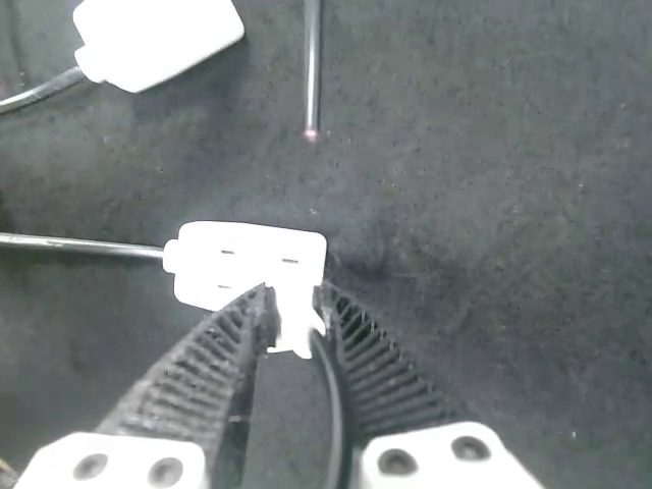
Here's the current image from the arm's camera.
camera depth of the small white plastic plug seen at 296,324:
12 cm
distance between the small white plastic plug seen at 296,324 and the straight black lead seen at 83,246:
10 cm
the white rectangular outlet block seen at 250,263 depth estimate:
15 cm
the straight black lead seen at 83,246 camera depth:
18 cm
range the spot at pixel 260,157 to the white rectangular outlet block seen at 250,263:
4 cm
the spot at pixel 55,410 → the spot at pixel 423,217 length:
16 cm
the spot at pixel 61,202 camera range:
18 cm
